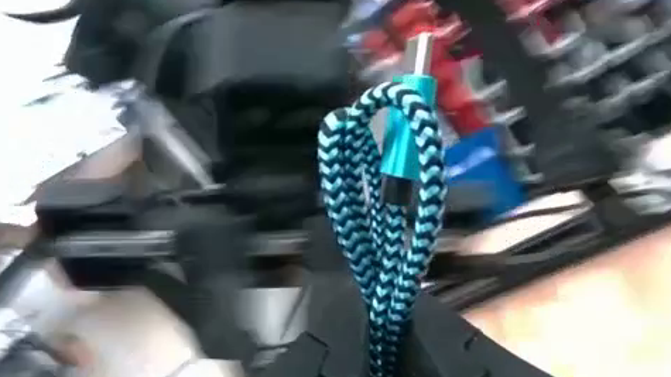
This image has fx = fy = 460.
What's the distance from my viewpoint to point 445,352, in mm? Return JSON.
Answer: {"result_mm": 67}
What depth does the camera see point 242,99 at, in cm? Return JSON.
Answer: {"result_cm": 18}
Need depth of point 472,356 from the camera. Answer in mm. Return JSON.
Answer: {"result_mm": 65}
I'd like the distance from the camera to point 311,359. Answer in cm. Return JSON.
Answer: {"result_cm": 6}
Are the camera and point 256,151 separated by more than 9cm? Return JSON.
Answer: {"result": true}
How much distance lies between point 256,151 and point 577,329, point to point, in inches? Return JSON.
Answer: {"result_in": 17}
